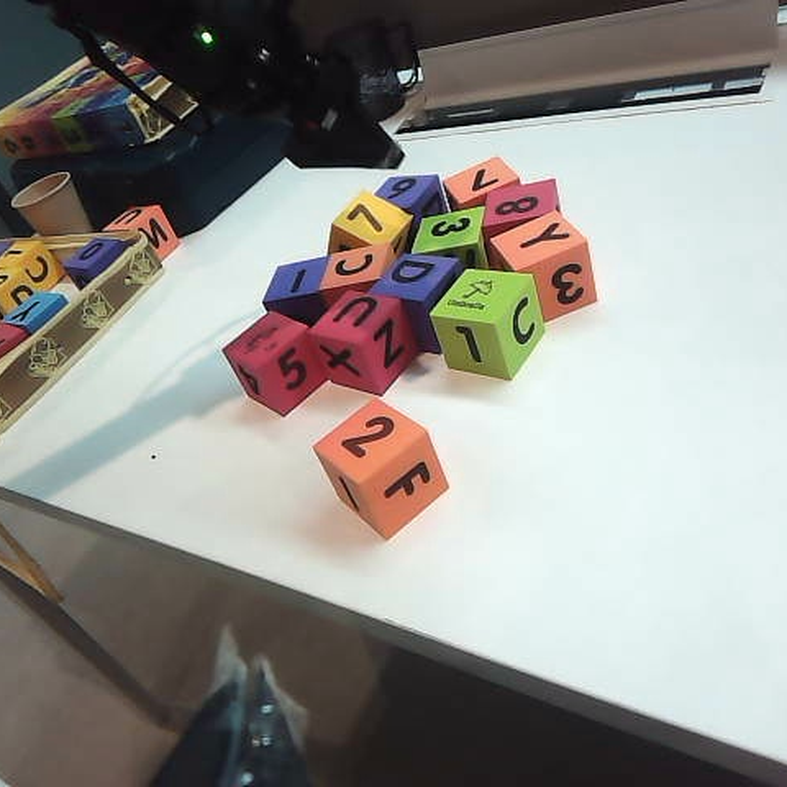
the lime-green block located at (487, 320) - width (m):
0.075
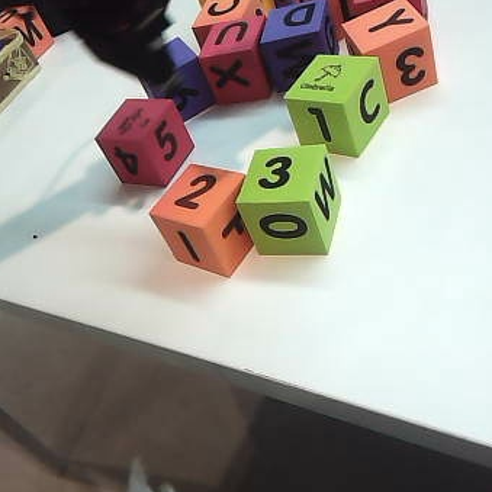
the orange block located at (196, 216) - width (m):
0.060
